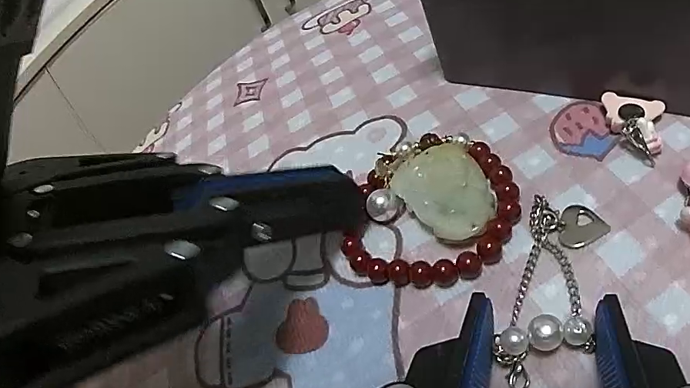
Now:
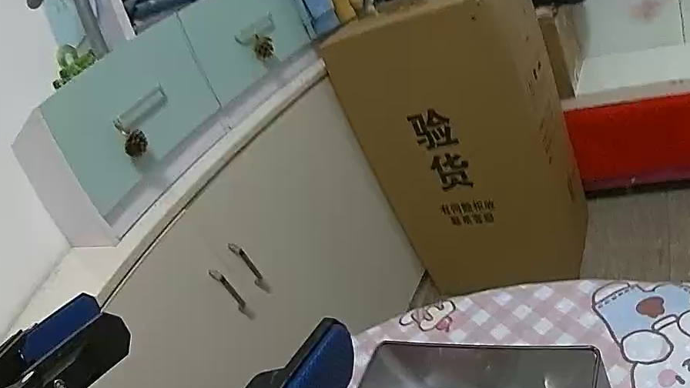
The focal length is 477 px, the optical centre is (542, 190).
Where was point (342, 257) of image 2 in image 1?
hidden
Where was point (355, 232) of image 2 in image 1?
out of view
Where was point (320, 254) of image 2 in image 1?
out of view
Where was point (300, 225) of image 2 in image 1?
out of view
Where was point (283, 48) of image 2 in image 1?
out of view
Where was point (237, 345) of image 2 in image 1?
hidden
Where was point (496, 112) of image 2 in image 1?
out of view
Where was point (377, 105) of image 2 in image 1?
out of view
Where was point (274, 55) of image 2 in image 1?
out of view
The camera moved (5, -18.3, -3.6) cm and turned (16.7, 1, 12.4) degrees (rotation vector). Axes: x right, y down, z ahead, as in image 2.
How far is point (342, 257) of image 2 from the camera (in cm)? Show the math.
Same point in image 1: hidden, so can't triangulate
Depth by eye ~ 106.2 cm
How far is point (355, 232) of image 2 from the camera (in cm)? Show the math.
Same point in image 1: out of view, so can't triangulate
Depth by eye ~ 111.7 cm
